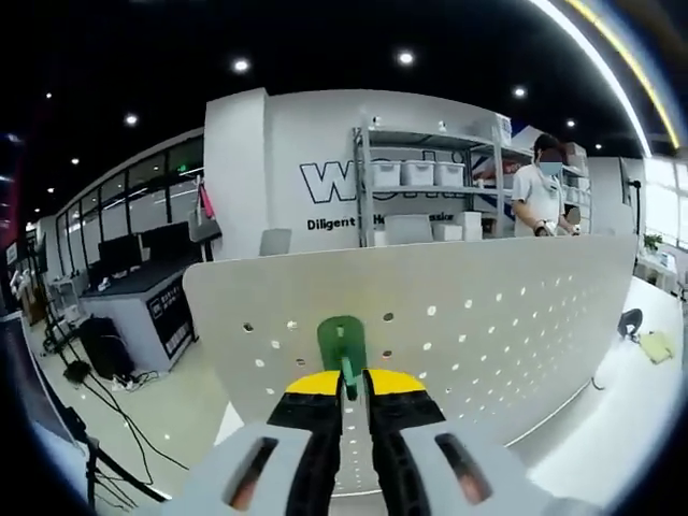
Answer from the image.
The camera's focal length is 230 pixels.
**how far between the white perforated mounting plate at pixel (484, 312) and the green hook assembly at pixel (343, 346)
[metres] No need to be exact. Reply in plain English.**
0.1 m

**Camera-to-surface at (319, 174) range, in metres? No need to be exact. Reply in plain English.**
Roughly 2.3 m.

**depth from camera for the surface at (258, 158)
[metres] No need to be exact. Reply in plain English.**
I'd say 2.0 m.

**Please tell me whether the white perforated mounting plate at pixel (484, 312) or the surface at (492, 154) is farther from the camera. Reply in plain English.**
I'd go with the surface at (492, 154).

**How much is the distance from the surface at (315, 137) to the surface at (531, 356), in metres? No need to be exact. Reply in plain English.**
The distance is about 2.6 m.

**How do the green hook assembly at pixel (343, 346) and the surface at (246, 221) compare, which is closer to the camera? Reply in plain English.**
The green hook assembly at pixel (343, 346) is closer.

